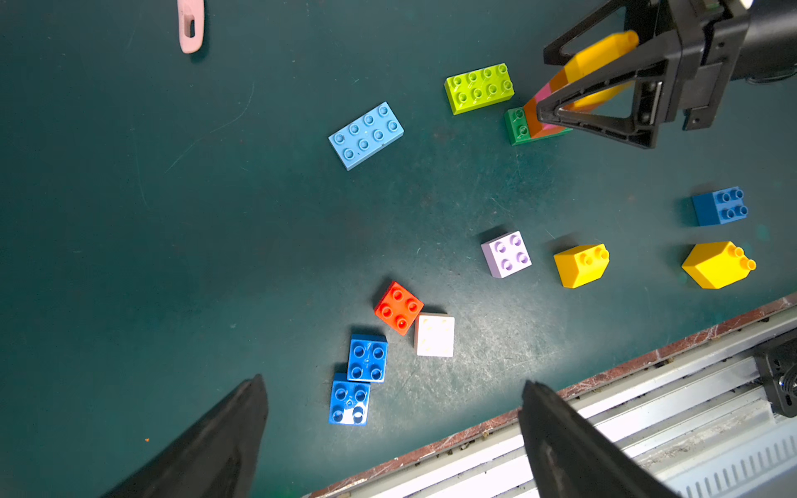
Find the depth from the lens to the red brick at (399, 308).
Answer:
That's 23.7 centimeters.
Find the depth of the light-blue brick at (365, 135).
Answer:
That's 25.4 centimeters.
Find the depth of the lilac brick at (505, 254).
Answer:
That's 24.9 centimeters.
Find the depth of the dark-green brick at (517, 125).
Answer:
That's 26.6 centimeters.
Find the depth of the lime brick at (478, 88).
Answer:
That's 26.1 centimeters.
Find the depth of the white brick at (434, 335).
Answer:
That's 23.8 centimeters.
